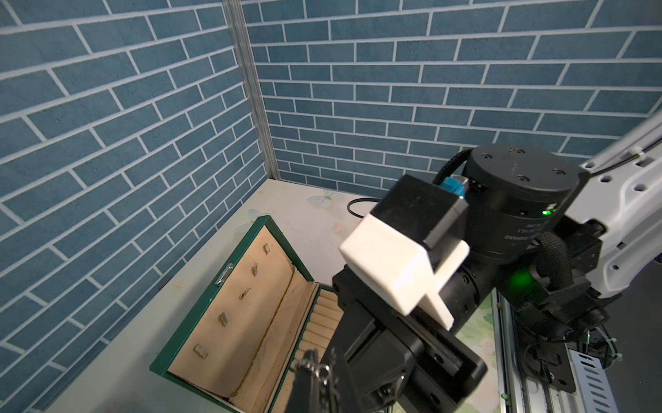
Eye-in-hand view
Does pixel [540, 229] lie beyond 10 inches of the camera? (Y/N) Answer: N
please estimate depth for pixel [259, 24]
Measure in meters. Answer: 0.594 meters
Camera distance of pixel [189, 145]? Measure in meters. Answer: 0.569 meters
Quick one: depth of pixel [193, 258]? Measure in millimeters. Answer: 619 millimeters
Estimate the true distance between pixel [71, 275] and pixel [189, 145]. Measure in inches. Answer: 13.0 inches
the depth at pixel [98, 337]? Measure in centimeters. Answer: 46.9 centimeters
